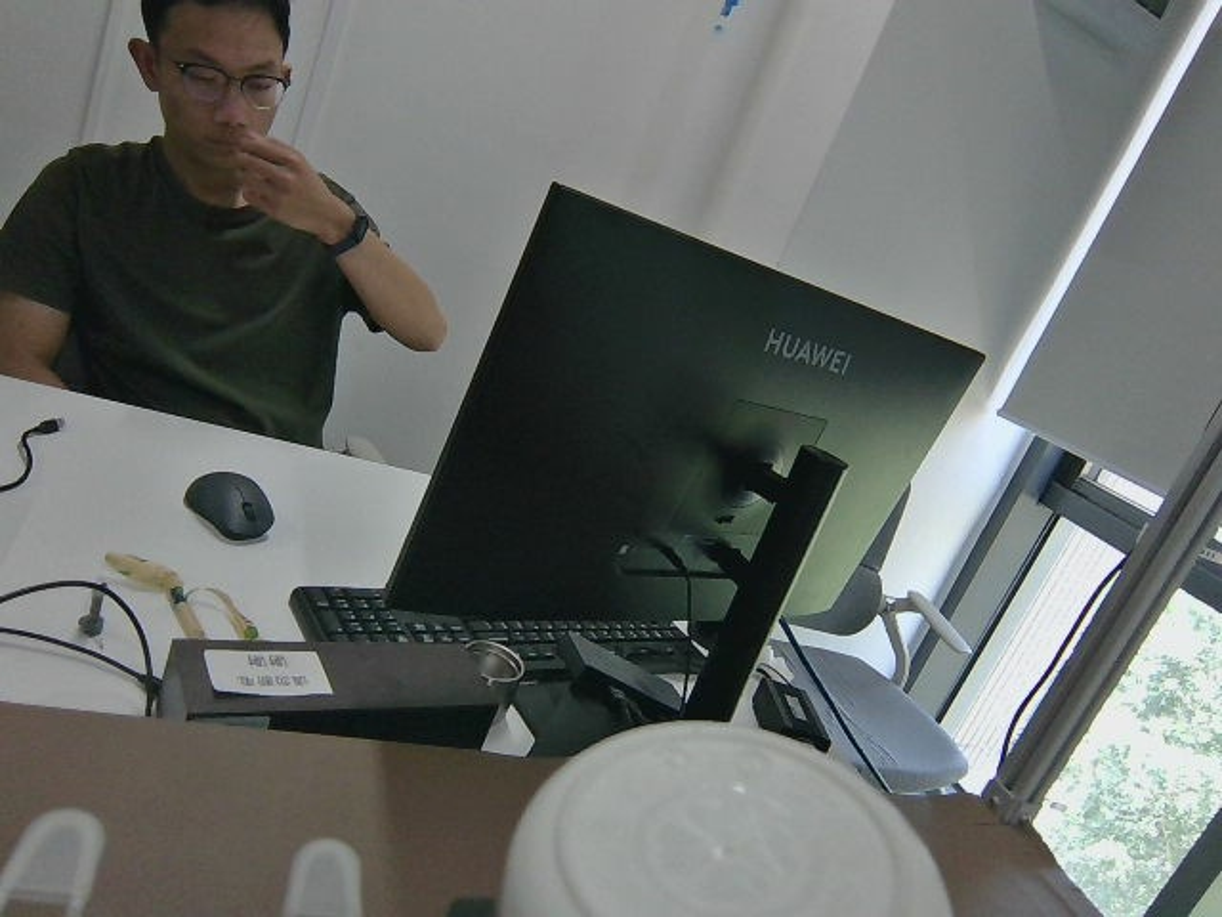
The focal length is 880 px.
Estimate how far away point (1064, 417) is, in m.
2.110
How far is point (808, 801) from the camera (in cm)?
17.3
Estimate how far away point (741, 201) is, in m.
2.067
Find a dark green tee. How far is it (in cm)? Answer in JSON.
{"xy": [205, 310], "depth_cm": 118.4}
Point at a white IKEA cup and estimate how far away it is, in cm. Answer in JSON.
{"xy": [676, 820], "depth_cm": 16.3}
